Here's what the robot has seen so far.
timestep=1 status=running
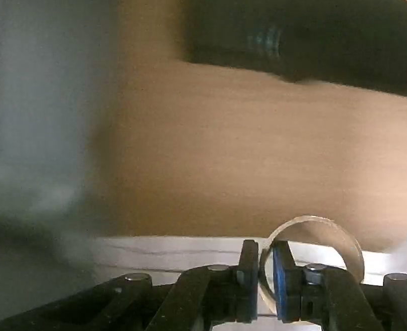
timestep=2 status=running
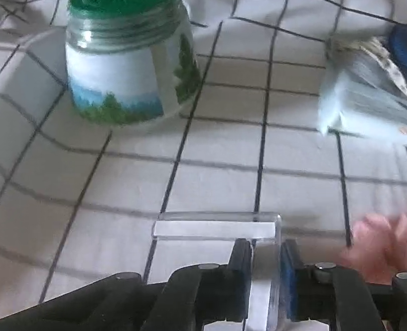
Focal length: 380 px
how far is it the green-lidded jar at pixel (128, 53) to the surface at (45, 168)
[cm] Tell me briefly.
Around 8.6 centimeters, point to point.

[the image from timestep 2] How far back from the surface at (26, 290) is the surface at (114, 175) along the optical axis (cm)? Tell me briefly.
Something like 4.8 centimeters.

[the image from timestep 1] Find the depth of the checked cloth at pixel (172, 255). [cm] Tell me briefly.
32.5 centimeters, roughly.

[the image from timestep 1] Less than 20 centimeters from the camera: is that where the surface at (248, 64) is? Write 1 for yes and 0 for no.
0

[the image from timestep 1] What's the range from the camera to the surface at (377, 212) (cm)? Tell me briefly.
Approximately 35.2 centimeters.

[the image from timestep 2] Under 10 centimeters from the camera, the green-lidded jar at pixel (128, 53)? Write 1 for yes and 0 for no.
0

